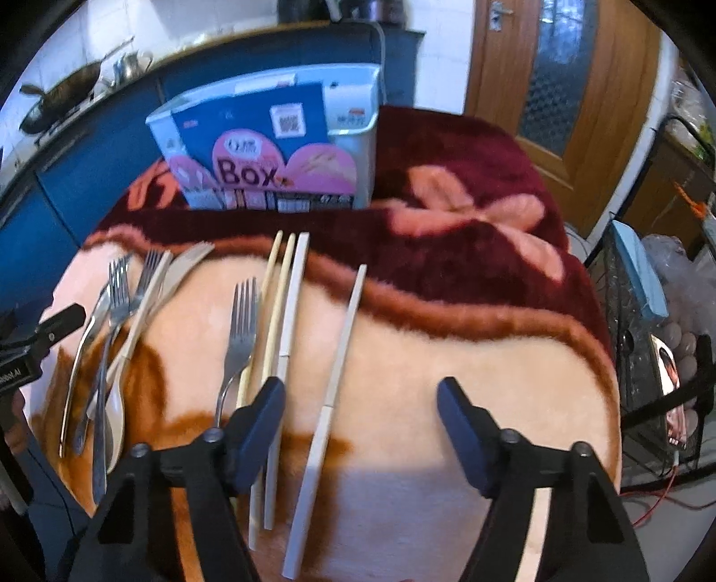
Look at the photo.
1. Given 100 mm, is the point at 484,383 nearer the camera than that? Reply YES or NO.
NO
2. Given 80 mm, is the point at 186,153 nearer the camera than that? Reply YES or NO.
NO
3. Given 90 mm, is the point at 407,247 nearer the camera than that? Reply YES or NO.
NO
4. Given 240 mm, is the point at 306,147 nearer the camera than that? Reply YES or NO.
YES
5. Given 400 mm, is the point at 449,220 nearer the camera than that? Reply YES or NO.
YES
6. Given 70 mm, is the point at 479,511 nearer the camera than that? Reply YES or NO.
NO
